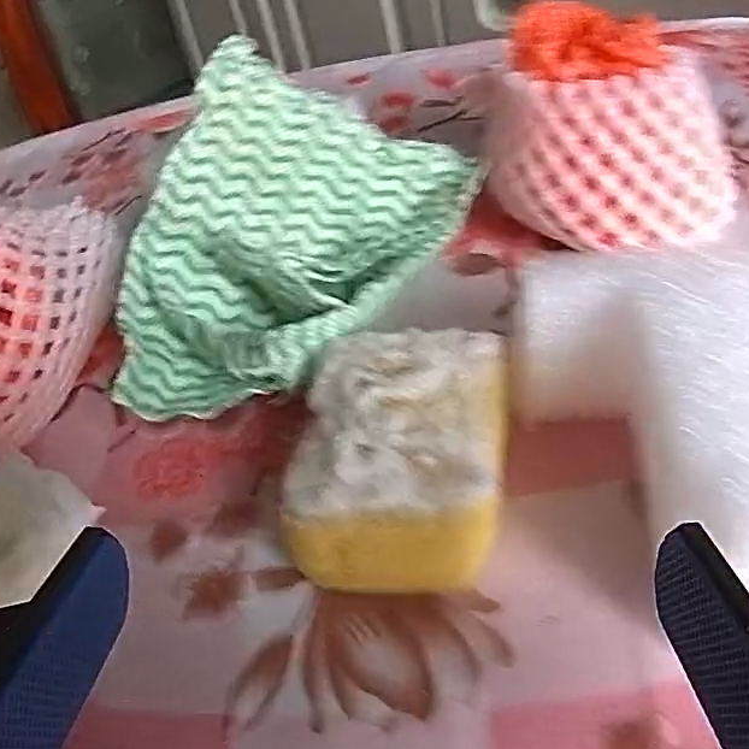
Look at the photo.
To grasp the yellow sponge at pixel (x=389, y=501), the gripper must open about 4.8 centimetres.
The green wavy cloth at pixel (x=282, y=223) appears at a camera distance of 22.5 centimetres.
